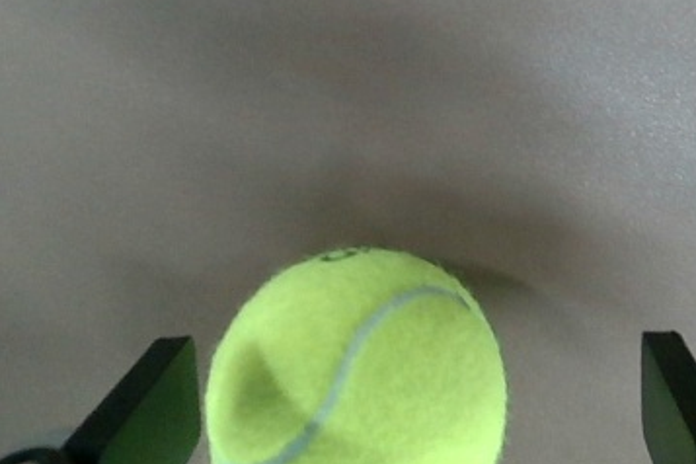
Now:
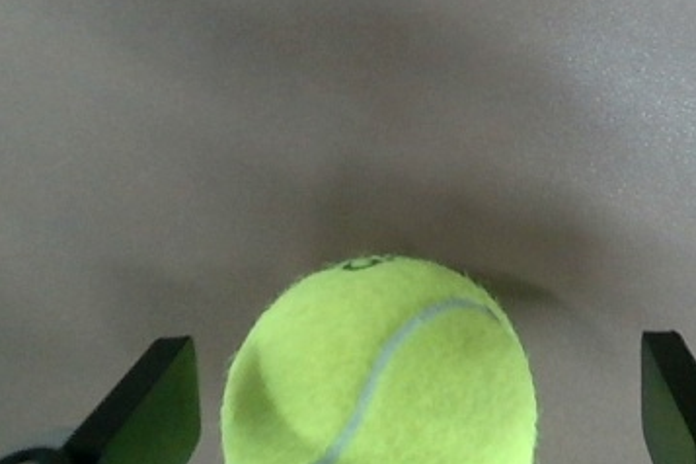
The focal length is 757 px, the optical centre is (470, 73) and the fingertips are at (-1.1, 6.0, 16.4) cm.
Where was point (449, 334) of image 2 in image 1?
[420, 319]
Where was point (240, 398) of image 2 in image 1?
[222, 382]
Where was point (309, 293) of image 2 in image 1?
[287, 283]
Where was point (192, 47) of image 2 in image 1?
[176, 51]
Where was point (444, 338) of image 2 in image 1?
[415, 323]
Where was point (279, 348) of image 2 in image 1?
[259, 334]
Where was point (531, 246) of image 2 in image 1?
[504, 238]
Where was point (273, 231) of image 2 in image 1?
[258, 226]
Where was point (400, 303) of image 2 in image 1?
[373, 290]
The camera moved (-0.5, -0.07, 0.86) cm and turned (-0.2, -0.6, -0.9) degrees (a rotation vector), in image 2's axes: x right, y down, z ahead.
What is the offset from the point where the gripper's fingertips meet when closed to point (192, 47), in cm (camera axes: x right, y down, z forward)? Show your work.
Same point in image 1: (176, 51)
Lens distortion: small
With the camera's turn undone = (176, 51) rotated by (0.2, 0.6, 0.9) degrees = (185, 44)
Parallax in x = 185 - 192 = -7 px, too small to triangulate
Depth by eye ~ 18.6 cm
Right of the camera = (x - centre x) * depth / focal length = (192 - 470) * 18.6 / 757 = -6.8 cm
Down from the camera = (y - centre y) * depth / focal length = (47 - 73) * 18.6 / 757 = -0.6 cm
Offset = (right, down, depth) - fingertips = (-6.8, -0.6, 18.6) - (-1.1, 6.0, 16.4) = (-5.7, -6.6, 2.2) cm
Between the fingers? no
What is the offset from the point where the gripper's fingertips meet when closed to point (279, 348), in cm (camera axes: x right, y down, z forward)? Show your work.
Same point in image 1: (259, 334)
Lens distortion: small, but the shift is too small to rely on once the turn is undone
Depth by eye ~ 14.8 cm
Right of the camera = (x - centre x) * depth / focal length = (279 - 470) * 14.8 / 757 = -3.7 cm
Down from the camera = (y - centre y) * depth / focal length = (348 - 73) * 14.8 / 757 = 5.4 cm
Offset = (right, down, depth) - fingertips = (-3.7, 5.4, 14.8) - (-1.1, 6.0, 16.4) = (-2.6, -0.6, -1.6) cm
Between the fingers? maybe
